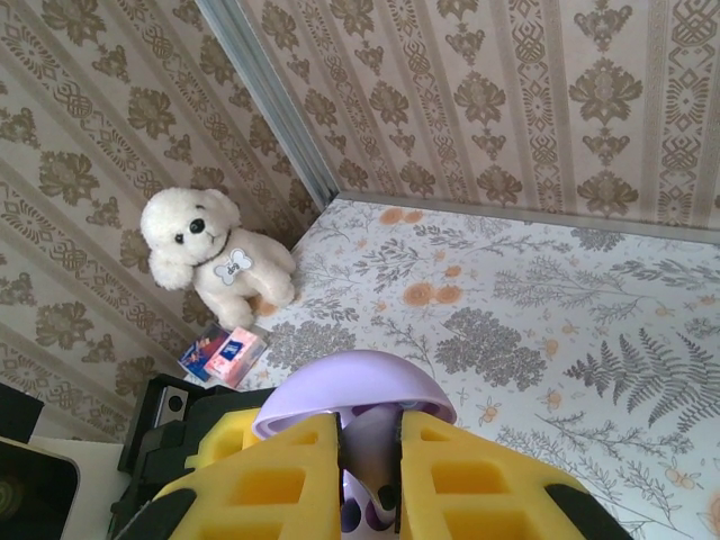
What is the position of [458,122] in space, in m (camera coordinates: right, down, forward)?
(0.127, -0.197, 0.586)

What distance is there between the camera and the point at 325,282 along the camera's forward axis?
66.7cm

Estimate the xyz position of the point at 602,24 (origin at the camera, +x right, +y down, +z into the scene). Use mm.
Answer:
(224, -230, 407)

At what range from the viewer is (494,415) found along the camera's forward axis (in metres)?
0.434

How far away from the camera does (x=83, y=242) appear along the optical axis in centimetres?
57.6

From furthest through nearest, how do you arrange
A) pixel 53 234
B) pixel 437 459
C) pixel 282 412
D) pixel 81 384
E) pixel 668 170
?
1. pixel 81 384
2. pixel 53 234
3. pixel 668 170
4. pixel 282 412
5. pixel 437 459

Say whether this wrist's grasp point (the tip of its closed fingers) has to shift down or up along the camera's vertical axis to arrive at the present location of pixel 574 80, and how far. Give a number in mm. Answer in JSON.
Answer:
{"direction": "up", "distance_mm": 235}

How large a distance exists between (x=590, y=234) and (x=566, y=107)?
15.5 cm

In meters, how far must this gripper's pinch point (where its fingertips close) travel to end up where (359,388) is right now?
0.011

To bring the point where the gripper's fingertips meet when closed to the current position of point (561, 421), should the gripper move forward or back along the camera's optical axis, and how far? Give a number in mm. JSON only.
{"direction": "forward", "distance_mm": 313}

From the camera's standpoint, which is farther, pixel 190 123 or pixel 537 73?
pixel 190 123

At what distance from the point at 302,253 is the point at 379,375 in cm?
65.9

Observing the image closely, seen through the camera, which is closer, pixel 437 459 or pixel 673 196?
pixel 437 459

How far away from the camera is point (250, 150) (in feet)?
2.432

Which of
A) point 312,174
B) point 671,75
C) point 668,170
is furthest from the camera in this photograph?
point 312,174

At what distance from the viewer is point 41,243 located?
540mm

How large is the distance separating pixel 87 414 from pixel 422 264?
522 mm

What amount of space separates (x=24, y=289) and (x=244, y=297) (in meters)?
0.278

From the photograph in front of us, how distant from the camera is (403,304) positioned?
57.9cm

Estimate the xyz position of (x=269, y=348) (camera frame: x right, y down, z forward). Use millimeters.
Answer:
(-133, 111, 622)

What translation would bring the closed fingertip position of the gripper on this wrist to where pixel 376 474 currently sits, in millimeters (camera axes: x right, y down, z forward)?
(2, 7, -2)

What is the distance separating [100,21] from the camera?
54.4cm

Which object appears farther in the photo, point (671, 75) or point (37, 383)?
point (37, 383)

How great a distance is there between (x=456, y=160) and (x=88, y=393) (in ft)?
2.046

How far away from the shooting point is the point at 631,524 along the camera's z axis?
33.6cm

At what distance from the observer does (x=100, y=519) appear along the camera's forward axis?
0.433 ft

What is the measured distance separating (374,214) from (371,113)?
0.162 metres
